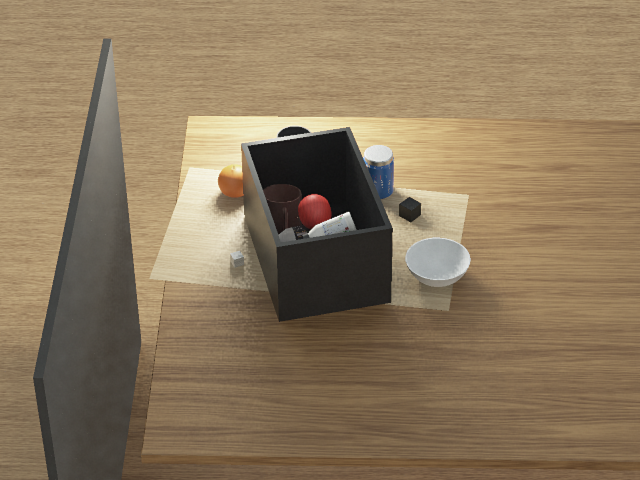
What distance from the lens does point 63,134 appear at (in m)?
6.032

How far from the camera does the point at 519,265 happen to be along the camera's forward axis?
429.1 centimetres

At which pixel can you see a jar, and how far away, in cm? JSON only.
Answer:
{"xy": [381, 168], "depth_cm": 441.4}

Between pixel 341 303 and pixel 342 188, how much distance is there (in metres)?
0.380

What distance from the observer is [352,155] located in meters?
4.298

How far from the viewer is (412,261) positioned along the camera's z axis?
4.264m

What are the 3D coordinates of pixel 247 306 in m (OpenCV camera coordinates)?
(-0.164, 0.150, 4.193)

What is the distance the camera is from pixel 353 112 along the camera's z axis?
610.8cm

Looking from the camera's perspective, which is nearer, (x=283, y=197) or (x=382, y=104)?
(x=283, y=197)

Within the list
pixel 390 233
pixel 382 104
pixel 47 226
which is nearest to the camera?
pixel 390 233

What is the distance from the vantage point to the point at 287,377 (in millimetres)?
4019

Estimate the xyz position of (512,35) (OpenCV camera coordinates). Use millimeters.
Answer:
(667, -709, 6440)

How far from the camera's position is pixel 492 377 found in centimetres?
401.2

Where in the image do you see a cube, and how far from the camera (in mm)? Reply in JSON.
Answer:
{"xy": [409, 209], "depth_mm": 4391}

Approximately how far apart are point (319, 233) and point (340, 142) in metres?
0.331

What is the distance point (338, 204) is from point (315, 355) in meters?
0.521

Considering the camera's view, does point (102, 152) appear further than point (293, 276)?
Yes

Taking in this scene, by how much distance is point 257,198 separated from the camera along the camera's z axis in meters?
4.173

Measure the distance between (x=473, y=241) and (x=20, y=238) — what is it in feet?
5.906
